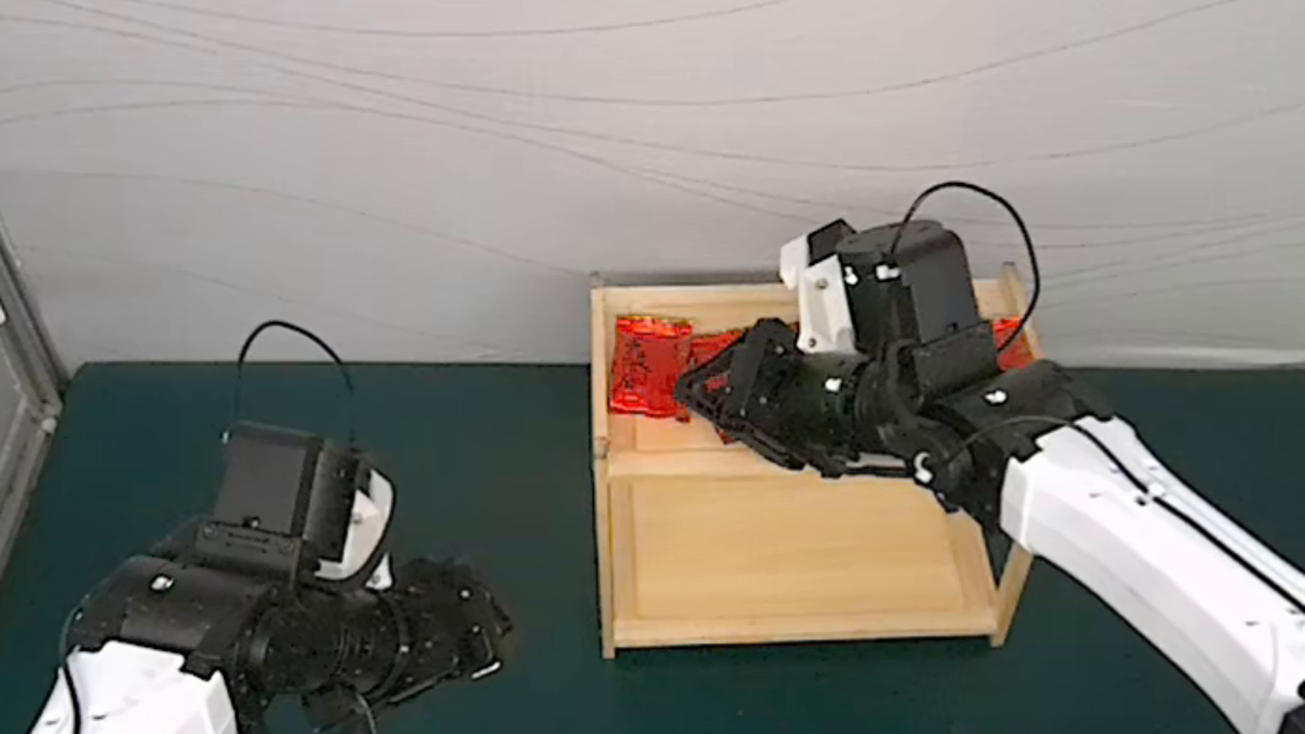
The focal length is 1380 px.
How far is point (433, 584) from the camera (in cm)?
72.9
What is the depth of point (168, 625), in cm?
56.5
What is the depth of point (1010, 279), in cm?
98.8
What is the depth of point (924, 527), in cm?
111.7
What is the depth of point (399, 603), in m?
0.732
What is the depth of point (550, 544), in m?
0.938
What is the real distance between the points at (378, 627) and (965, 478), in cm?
30.6
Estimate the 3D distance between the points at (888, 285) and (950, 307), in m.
0.034
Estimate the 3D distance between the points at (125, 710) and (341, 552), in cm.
16.1
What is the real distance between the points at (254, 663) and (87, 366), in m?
0.797
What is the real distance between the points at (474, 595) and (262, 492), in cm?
15.1
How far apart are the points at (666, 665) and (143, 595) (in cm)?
53.3
